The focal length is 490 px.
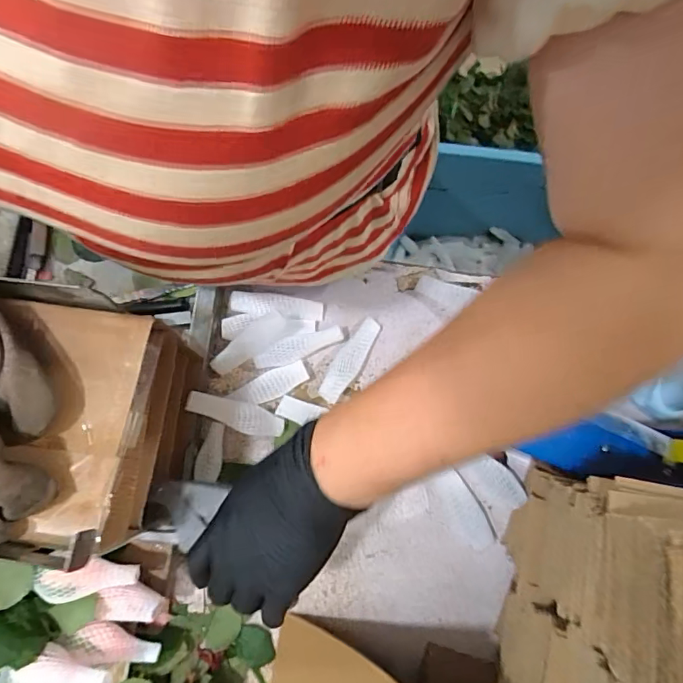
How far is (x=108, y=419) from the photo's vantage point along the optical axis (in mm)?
301

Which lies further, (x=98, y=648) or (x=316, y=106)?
(x=98, y=648)

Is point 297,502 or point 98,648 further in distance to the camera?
point 98,648

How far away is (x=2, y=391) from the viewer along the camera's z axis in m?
0.274

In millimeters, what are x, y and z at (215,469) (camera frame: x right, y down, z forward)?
(-115, 117, 442)

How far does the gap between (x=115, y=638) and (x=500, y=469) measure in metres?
0.359

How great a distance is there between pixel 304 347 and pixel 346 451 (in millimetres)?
231

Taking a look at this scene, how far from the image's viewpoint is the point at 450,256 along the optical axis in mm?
1381

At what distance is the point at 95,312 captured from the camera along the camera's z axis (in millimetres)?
323

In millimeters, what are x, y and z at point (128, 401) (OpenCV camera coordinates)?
(-133, 38, 305)

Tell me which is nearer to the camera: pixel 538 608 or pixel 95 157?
pixel 95 157

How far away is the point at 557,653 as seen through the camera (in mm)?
322

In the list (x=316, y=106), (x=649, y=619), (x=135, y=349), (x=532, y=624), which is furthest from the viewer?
(x=532, y=624)

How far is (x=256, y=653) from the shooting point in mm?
422

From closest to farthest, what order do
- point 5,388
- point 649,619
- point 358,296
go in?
1. point 649,619
2. point 5,388
3. point 358,296

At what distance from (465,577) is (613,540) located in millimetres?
210

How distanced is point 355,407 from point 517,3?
181 mm

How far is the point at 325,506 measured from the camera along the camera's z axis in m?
0.260

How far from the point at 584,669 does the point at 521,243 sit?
114.1cm

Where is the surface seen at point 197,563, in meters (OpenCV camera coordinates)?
(-0.096, 0.149, 0.321)

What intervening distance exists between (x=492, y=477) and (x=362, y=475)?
25.1cm

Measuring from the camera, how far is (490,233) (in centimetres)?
136.0

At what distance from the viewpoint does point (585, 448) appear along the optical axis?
0.442m
